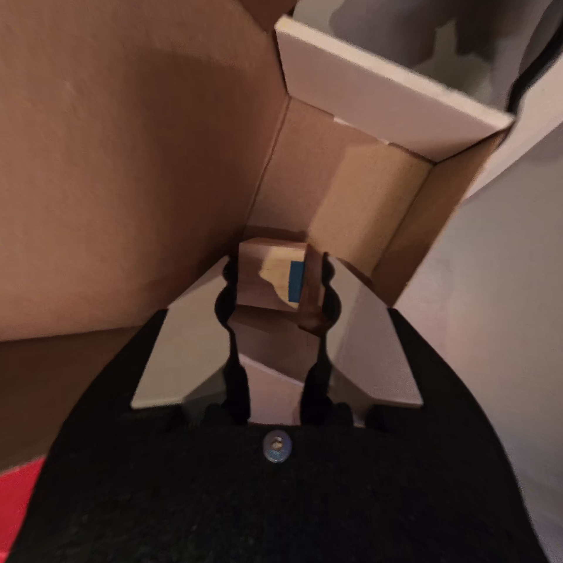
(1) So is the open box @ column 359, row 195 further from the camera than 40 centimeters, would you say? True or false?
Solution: false
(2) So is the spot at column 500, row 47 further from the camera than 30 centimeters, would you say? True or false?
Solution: false
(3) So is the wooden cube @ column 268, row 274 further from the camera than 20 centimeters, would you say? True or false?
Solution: false
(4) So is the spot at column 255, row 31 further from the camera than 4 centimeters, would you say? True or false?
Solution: true
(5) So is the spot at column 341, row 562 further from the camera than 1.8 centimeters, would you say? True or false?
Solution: true
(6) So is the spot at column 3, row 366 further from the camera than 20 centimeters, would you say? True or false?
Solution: false
